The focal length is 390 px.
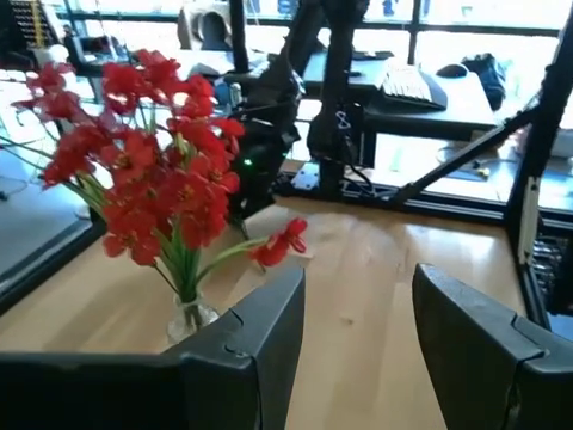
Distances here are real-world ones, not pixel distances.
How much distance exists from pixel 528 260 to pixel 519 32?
2.763 meters

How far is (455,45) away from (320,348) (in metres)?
2.937

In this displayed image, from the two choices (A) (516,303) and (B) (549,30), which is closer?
(A) (516,303)

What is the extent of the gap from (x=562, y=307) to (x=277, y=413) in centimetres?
86.0

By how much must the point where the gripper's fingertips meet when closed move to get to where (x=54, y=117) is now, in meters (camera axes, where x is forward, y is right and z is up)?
(0.203, -0.197, 0.095)

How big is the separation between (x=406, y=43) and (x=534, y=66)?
949 millimetres

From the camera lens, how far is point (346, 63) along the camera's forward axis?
2.109ft

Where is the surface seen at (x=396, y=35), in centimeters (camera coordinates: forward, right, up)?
(280.1, 81.7, 132.7)

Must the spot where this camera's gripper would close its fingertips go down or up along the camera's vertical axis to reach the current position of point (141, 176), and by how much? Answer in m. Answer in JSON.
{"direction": "up", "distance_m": 0.047}

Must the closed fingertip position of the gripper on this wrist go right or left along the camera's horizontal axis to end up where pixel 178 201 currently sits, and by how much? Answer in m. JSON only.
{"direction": "left", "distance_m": 0.094}

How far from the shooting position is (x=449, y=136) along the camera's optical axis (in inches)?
39.61

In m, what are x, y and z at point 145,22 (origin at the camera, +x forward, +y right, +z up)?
(3.091, -1.092, 1.498)

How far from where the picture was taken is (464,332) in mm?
65

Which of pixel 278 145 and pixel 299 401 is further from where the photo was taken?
pixel 278 145

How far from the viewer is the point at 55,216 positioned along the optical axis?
7.400ft

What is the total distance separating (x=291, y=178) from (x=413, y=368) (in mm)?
490

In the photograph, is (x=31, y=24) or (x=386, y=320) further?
(x=31, y=24)

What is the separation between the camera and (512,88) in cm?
274.7

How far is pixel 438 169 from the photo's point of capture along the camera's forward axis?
66.6cm

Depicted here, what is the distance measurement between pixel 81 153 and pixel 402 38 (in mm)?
2993

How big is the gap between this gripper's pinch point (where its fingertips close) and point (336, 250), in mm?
555

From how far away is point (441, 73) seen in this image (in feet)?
4.451

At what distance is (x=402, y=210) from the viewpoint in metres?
0.748

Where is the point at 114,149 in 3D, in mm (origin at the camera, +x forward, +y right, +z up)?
(277, -119, 45)

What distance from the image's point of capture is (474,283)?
0.576m

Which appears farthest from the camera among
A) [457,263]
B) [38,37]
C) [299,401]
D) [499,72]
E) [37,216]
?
[499,72]

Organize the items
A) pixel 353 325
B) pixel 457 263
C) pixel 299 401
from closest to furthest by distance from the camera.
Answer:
pixel 299 401
pixel 353 325
pixel 457 263
